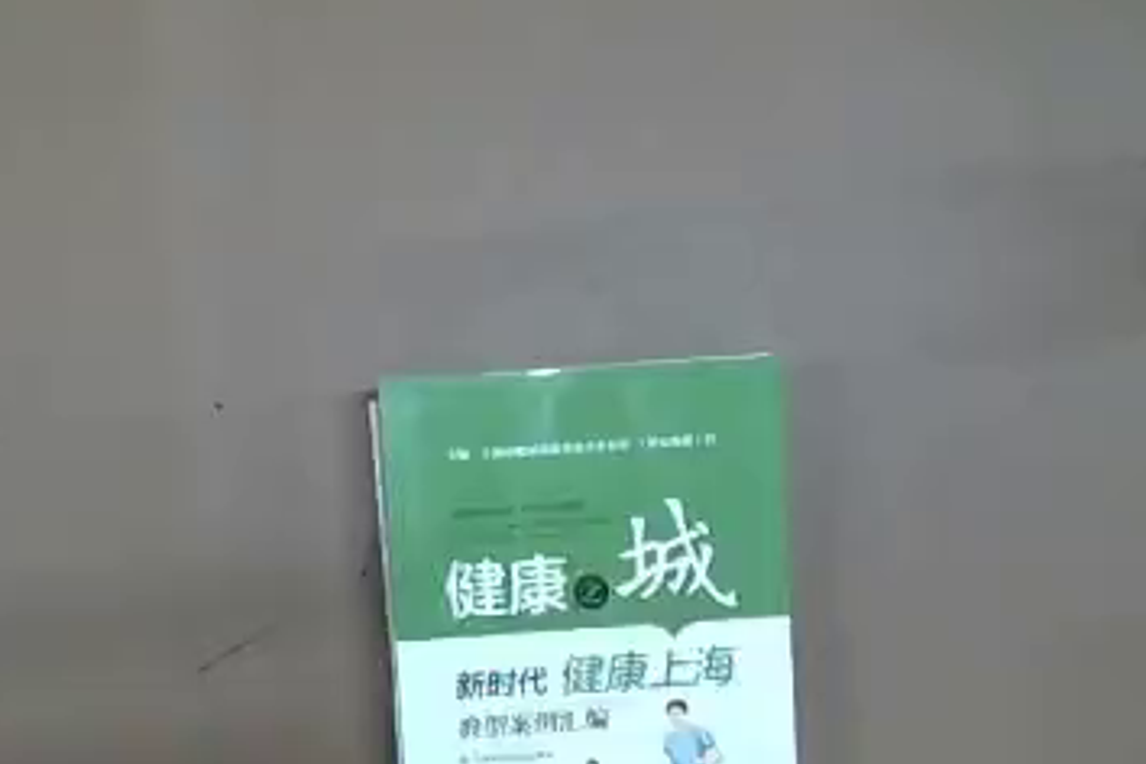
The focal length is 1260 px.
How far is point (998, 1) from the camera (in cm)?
57.4
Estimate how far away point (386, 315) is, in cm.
57.5
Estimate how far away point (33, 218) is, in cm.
56.9
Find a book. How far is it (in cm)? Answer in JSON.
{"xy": [584, 542], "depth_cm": 54.1}
